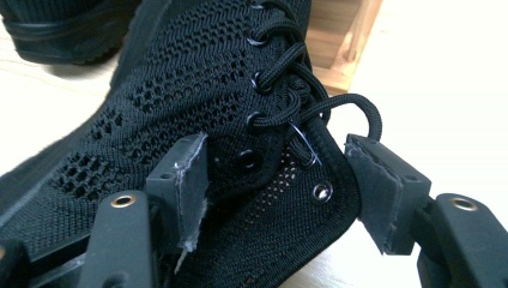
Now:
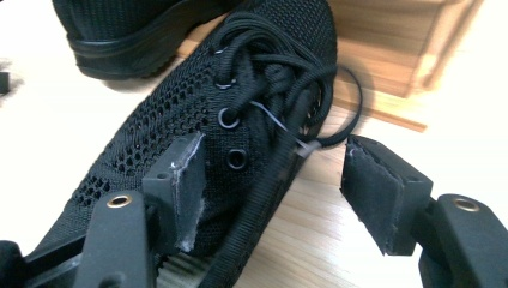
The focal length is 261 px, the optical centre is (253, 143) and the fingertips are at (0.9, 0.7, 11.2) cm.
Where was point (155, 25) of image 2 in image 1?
[97, 11]
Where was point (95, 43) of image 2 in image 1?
[32, 26]
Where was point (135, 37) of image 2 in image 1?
[76, 21]
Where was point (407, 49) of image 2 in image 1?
[335, 30]
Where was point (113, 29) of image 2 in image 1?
[50, 11]
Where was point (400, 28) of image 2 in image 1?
[329, 12]
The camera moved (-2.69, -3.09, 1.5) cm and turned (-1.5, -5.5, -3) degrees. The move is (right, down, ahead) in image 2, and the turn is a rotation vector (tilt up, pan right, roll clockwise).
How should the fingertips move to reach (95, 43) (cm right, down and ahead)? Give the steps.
In image 1: (32, 26)
Lens distortion: small
Without the rotation = (32, 26) rotated by (1.5, 5.5, 3) degrees = (76, 16)
Parallax in y = 16 - 43 = -27 px
Pixels from centre = 16 - 143 = -127 px
Depth = (focal length × move down - pixels from centre × move ahead) / parallax = (261 × (-3.09) - (-127) × 1.5) / (-27) = (-806.49 - (-190.5)) / (-27) = -615.99 / (-27) = 22.8 cm
Right of the camera ≈ -14.0 cm
Down from the camera ≈ -8.8 cm
From the fingertips = (right, down, depth) - fingertips = (-14.0, -8.8, 22.8) - (0.9, 0.7, 11.2) = (-14.9, -9.5, 11.6) cm
Between the fingers? no
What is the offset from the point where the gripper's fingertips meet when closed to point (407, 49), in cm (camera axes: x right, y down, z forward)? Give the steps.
In image 1: (335, 30)
Lens distortion: small
Without the rotation = (335, 30) rotated by (1.5, 5.5, 3) degrees = (371, 23)
Parallax in x = 371 - 407 = -36 px
Pixels from centre = 371 - 253 = 118 px
Depth = (focal length × move right - pixels from centre × move ahead) / parallax = (261 × (-2.69) - 118 × 1.5) / (-36) = (-702.09 - 177) / (-36) = -879.09 / (-36) = 24.4 cm
Right of the camera ≈ 14.6 cm
Down from the camera ≈ -8.9 cm
From the fingertips = (right, down, depth) - fingertips = (14.6, -8.9, 24.4) - (0.9, 0.7, 11.2) = (13.7, -9.6, 13.2) cm
Between the fingers? no
